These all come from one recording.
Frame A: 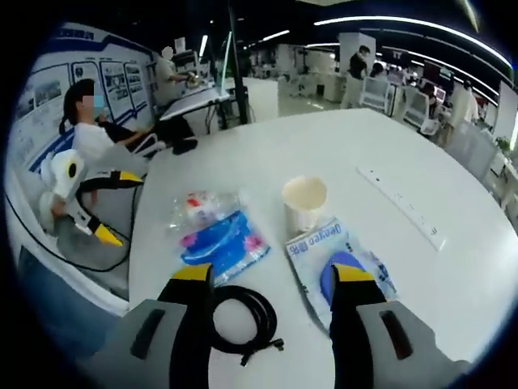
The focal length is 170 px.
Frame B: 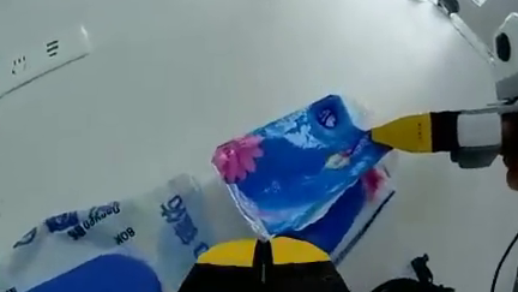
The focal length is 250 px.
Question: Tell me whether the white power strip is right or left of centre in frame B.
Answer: Left.

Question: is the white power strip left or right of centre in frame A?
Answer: Right.

